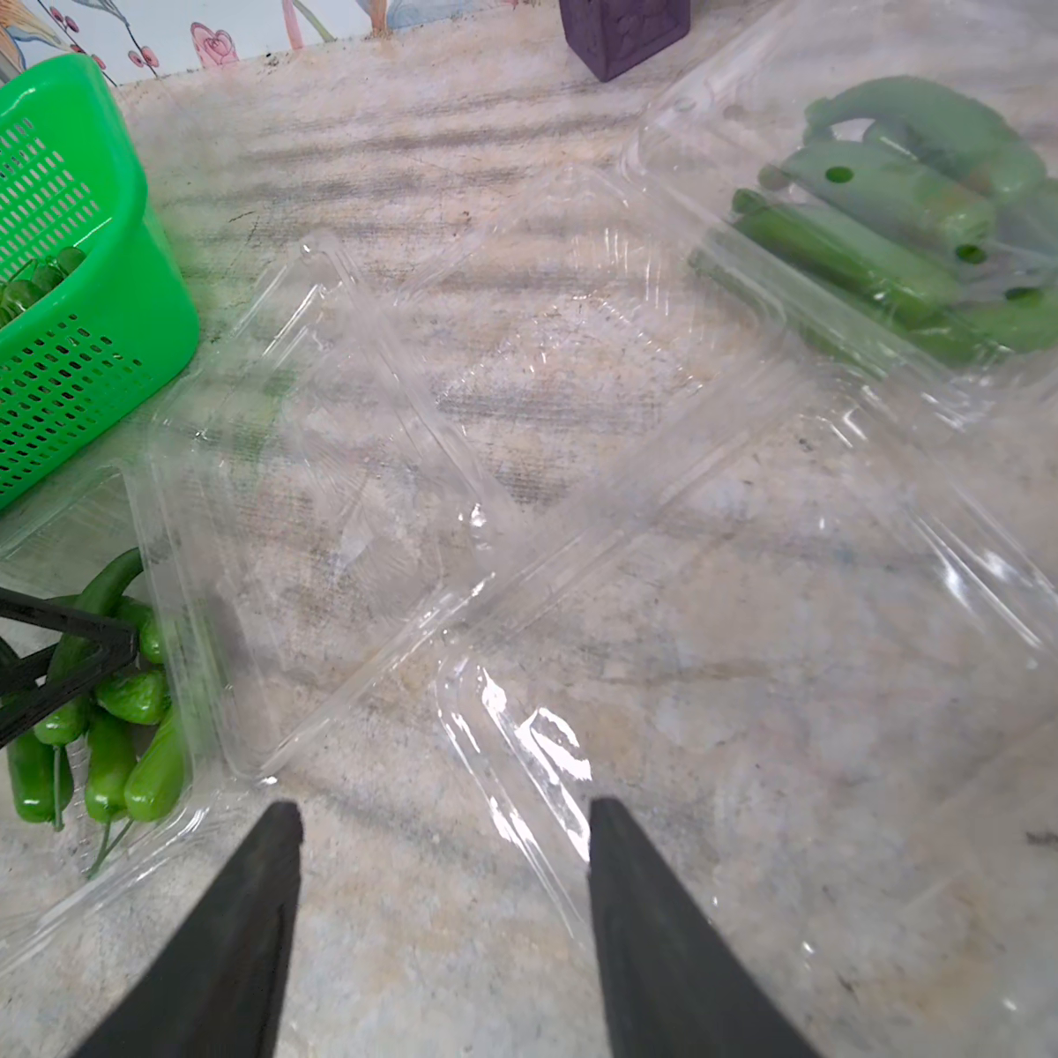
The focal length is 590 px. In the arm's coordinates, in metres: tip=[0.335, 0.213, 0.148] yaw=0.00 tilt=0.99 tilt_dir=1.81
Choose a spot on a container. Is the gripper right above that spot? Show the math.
Container: pixel (987, 170)
Where the gripper would land: (576, 846)
Offset right in the image ≈ 0.176 m
Offset up in the image ≈ 0.205 m
Image right, in the arm's axes = (cos(yaw), sin(yaw)) = (cos(0.00), sin(0.00)) = (1.000, 0.000)
Image up, in the arm's axes = (-sin(yaw), cos(yaw)) = (0.000, 1.000)
Move = offset right × image right + offset up × image up = 0.176 × (1.000, 0.000) + 0.205 × (0.000, 1.000) = (0.176, 0.205) m
Target = tip + move = (0.335, 0.213) + (0.176, 0.205) = (0.511, 0.418) m
Length of the move = √(0.176² + 0.205²) = 0.270 m
Lined up (within 0.02 m)? 0.270 ≥ 0.02, so no
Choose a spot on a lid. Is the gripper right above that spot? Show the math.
Lid: pixel (312, 523)
Where the gripper would land: (576, 846)
Offset right in the image ≈ -0.121 m
Offset up in the image ≈ 0.135 m
Image right, in the arm's axes = (cos(yaw), sin(yaw)) = (cos(0.00), sin(0.00)) = (1.000, 0.000)
Image up, in the arm's axes = (-sin(yaw), cos(yaw)) = (0.000, 1.000)
Move = offset right × image right + offset up × image up = -0.121 × (1.000, 0.000) + 0.135 × (0.000, 1.000) = (-0.121, 0.135) m
Target = tip + move = (0.335, 0.213) + (-0.121, 0.135) = (0.214, 0.348) m
Length of the move = √((-0.121)² + 0.135²) = 0.181 m
Lined up (within 0.02 m)? 0.181 ≥ 0.02, so no
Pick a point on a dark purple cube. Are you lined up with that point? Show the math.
Dark purple cube: pixel (612, 53)
Where the gripper would land: (576, 846)
Offset right in the image ≈ 0.061 m
Offset up in the image ≈ 0.384 m
Image right, in the arm's axes = (cos(yaw), sin(yaw)) = (cos(0.00), sin(0.00)) = (1.000, 0.000)
Image up, in the arm's axes = (-sin(yaw), cos(yaw)) = (0.000, 1.000)
Move = offset right × image right + offset up × image up = 0.061 × (1.000, 0.000) + 0.384 × (0.000, 1.000) = (0.061, 0.384) m
Target = tip + move = (0.335, 0.213) + (0.061, 0.384) = (0.396, 0.597) m
Length of the move = √(0.061² + 0.384²) = 0.389 m
Lined up (within 0.02 m)? 0.389 ≥ 0.02, so no
